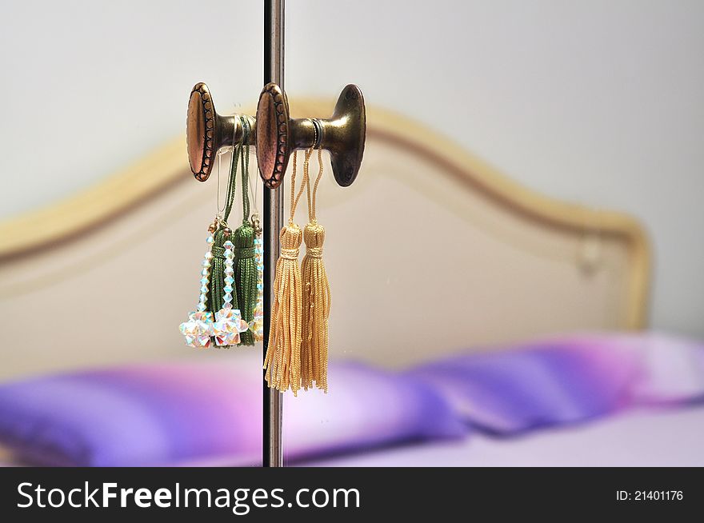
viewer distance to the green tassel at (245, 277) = 0.390 metres.
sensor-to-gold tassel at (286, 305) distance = 0.373 metres.
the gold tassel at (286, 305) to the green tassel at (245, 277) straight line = 0.024 metres.
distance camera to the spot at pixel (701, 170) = 0.399 metres.
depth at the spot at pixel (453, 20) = 0.408 metres.
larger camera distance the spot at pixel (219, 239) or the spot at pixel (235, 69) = The spot at pixel (235, 69).
